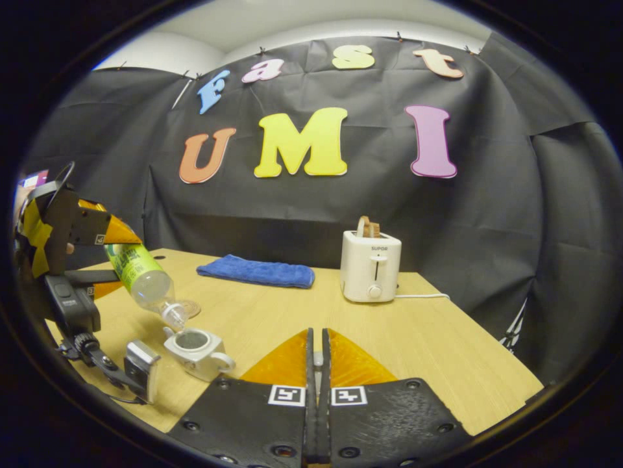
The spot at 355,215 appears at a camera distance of 647 millimeters.
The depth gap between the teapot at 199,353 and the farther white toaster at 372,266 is 271 millimeters.
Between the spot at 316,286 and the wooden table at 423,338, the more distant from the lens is the spot at 316,286.
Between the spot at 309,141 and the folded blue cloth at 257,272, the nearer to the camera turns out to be the folded blue cloth at 257,272.
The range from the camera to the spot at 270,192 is 724 millimeters.
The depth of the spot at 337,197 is 660 millimeters.
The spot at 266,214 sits 730 millimeters from the camera.
